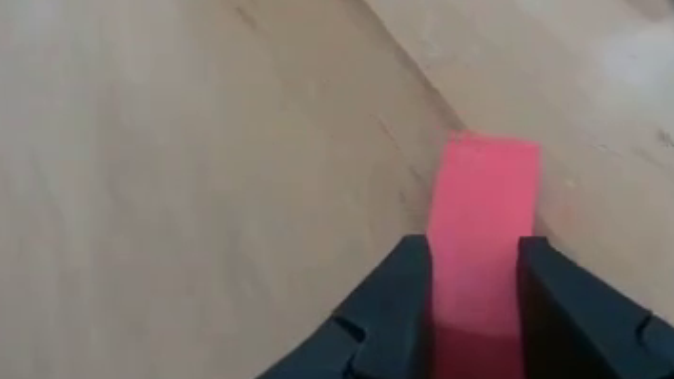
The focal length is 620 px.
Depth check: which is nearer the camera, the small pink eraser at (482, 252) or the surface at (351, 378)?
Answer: The surface at (351, 378) is the nearer one.
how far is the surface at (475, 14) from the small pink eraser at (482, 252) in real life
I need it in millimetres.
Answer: Just about 85 millimetres.
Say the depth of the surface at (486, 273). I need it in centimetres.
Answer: About 10.1 centimetres.
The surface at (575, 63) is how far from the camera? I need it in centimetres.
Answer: I'd say 15.0 centimetres.
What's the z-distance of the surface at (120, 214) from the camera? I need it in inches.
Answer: Looks like 4.8 inches.
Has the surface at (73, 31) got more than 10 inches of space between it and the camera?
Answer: no
